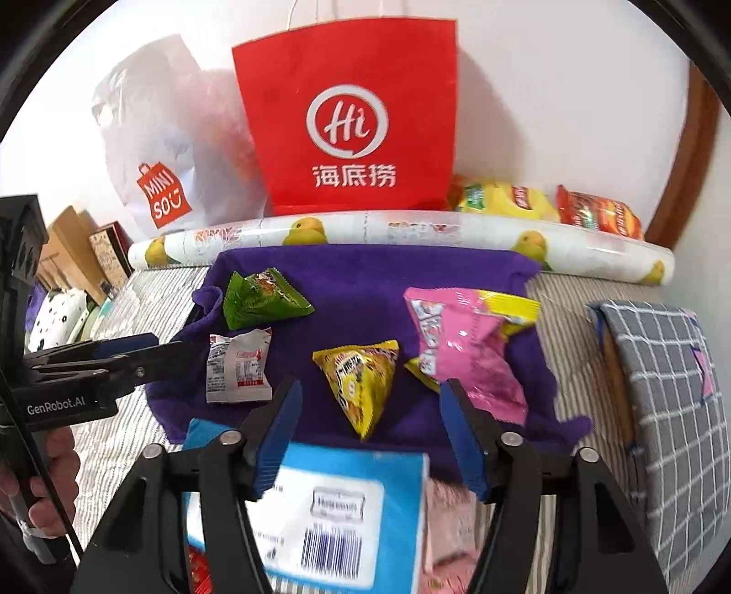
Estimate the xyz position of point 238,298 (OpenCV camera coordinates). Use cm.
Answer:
(-11.6, -1.1, 22.8)

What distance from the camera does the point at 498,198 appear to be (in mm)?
319

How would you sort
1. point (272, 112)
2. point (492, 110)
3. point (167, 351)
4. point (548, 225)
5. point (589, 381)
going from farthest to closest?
point (492, 110), point (548, 225), point (272, 112), point (589, 381), point (167, 351)

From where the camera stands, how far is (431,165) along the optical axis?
0.266 meters

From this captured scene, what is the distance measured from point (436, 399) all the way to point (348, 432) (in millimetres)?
71

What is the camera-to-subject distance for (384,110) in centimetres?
22.3

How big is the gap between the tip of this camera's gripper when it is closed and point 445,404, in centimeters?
3.7

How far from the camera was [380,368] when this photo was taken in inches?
7.22

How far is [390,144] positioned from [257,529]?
1.092ft

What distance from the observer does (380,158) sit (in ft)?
0.876

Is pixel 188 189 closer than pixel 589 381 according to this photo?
No

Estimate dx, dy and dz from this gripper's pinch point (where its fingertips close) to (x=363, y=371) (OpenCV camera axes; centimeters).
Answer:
(-0.6, 0.0, 3.8)

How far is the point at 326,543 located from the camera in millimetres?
105

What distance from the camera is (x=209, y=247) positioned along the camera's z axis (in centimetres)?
30.5

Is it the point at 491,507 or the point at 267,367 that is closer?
the point at 491,507

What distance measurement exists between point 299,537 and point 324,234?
26.7 centimetres

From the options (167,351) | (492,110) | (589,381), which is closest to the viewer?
(167,351)

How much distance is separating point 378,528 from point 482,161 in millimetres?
438

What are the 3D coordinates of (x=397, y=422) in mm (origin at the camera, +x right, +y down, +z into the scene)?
(20, 84, 199)

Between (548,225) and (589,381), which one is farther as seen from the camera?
(548,225)

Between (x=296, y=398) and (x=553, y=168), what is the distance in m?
0.462

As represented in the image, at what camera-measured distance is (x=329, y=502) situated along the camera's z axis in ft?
0.393

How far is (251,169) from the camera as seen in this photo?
12.50 inches

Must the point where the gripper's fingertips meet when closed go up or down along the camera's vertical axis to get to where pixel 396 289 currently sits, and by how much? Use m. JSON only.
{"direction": "up", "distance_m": 0.058}

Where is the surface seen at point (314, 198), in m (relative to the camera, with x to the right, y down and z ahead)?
(-0.069, -0.136, 0.320)

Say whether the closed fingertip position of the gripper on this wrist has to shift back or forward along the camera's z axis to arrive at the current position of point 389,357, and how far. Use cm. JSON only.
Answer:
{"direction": "forward", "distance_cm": 8.0}
